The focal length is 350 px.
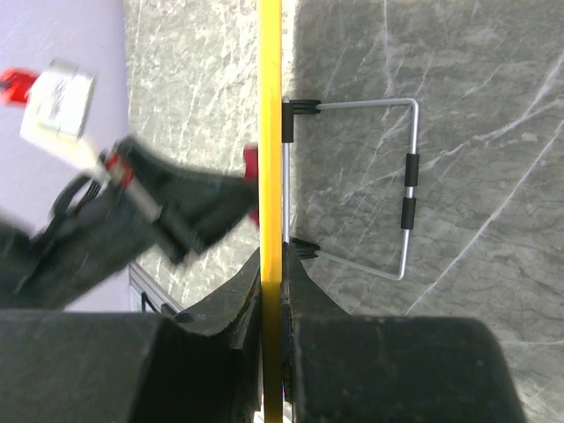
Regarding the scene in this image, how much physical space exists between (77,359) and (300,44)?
36.6 cm

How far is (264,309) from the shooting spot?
10.1 cm

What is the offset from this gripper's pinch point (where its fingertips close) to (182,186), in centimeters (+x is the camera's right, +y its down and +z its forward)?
(-7.2, -3.5, 10.1)

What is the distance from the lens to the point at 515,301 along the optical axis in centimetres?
24.1

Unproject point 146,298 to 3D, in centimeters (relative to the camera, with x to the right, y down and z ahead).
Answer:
(-32.2, 20.0, 77.8)

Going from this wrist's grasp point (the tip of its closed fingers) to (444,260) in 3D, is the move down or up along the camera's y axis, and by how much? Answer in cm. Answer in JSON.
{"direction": "down", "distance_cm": 2.2}

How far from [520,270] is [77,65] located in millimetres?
766

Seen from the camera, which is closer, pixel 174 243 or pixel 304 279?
pixel 304 279

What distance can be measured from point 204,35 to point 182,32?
0.206 ft

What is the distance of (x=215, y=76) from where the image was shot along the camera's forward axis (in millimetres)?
462

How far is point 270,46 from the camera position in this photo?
90 mm

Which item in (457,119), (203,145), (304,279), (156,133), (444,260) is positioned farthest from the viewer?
(156,133)

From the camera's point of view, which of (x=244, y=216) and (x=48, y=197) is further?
(x=48, y=197)

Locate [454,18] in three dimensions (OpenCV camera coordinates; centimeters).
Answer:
(11.7, -13.6, 24.3)

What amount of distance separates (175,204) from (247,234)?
219 mm

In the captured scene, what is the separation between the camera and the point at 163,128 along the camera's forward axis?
597mm

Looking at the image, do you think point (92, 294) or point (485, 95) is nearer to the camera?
point (485, 95)

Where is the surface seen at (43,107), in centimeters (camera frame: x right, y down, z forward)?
(-14.6, -6.1, 20.3)

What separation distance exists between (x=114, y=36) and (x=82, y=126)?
1.939 feet

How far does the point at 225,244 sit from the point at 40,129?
0.33 m

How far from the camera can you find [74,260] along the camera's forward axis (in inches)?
9.05

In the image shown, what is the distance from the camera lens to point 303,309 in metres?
0.08

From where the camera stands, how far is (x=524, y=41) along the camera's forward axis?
0.707 feet

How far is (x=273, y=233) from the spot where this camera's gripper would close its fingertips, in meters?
0.05

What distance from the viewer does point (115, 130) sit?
72.5 centimetres

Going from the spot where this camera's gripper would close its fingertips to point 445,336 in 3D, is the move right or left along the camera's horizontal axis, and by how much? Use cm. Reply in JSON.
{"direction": "right", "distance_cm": 2.0}

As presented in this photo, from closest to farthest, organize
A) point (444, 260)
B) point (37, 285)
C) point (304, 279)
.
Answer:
point (304, 279), point (37, 285), point (444, 260)
